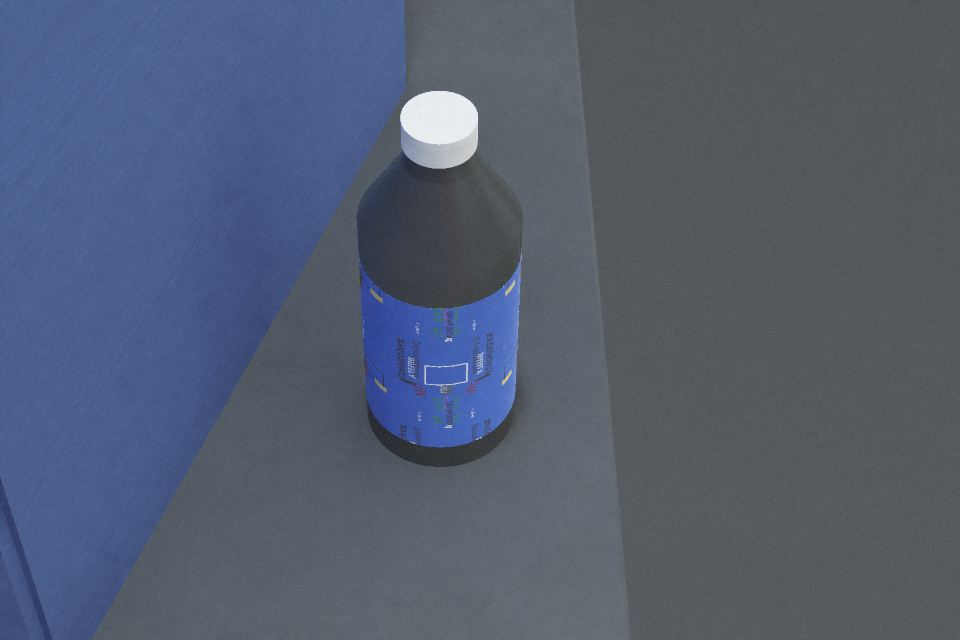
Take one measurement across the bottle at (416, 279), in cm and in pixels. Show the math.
Physical size ≈ 6.6 cm
Endpoints: (360, 279), (519, 279)
Size in pixels = 519 - 360 = 159 px
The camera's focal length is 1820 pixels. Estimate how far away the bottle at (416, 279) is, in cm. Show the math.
Depth = focal length * physical size / size in pixels = 1820 * 6.6 / 159 = 75.5 cm
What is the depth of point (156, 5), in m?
0.654
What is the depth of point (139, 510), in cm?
77.2
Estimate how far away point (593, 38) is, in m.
2.232
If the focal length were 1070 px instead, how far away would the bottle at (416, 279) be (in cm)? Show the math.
Depth = focal length * physical size / size in pixels = 1070 * 6.6 / 159 = 44.4 cm
